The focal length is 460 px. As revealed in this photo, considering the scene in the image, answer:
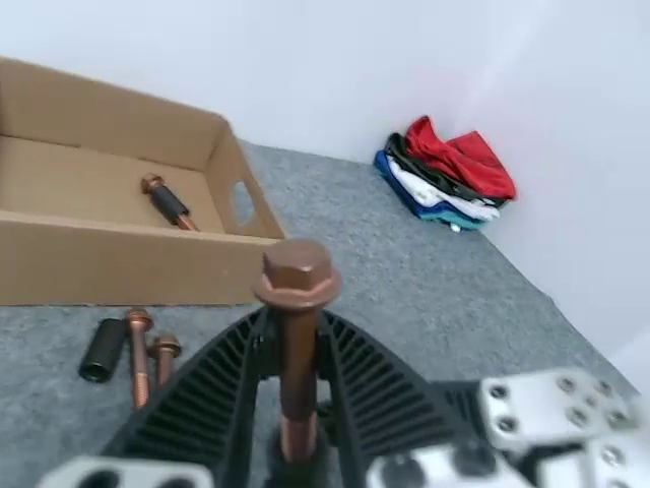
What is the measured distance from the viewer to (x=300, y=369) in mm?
125

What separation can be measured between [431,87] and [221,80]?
1.085 feet

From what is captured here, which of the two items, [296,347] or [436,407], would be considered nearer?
[436,407]

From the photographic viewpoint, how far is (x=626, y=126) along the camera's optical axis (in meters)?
0.59

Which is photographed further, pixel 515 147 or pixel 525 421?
pixel 515 147

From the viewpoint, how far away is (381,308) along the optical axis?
1.487 ft

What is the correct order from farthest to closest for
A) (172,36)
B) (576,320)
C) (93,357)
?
(576,320)
(172,36)
(93,357)

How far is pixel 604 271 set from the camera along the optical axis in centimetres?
61.4

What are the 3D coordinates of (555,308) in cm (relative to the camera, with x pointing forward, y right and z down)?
(66.2, 33.3, 9.3)

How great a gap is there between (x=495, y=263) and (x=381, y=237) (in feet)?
0.71

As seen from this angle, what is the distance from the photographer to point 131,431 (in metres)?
0.08

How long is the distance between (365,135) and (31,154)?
446mm

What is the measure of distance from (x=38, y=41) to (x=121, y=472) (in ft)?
1.47

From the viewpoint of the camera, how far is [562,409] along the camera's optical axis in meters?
0.13

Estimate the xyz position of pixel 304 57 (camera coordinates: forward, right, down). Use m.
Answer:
(0.546, -0.022, -0.221)

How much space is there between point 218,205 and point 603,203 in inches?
19.87

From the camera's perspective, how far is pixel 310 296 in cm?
11.4

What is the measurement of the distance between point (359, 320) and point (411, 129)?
0.40 meters

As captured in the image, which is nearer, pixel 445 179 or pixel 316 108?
pixel 316 108

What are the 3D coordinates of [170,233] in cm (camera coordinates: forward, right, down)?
(28.2, -9.4, -0.6)

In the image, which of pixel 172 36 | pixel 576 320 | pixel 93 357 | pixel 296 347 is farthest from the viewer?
pixel 576 320

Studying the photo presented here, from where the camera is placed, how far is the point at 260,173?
0.54 m

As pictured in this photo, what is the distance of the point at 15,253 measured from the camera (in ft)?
0.81
